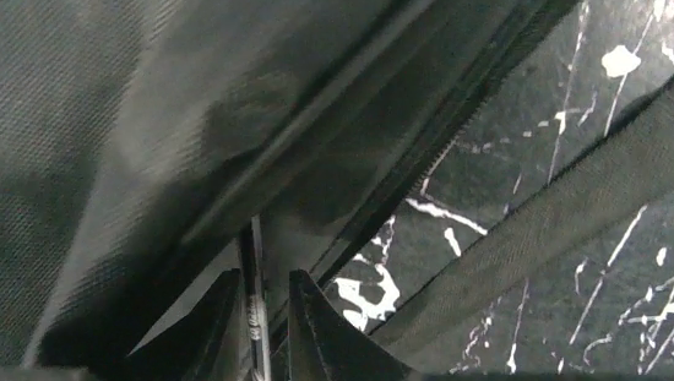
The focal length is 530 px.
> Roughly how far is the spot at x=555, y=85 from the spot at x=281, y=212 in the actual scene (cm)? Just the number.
9
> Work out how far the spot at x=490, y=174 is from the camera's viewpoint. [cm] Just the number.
15
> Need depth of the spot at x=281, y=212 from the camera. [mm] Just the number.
170
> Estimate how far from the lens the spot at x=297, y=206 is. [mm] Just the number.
168
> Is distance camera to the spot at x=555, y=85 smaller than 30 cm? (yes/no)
Yes.
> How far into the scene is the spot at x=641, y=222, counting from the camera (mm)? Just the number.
143
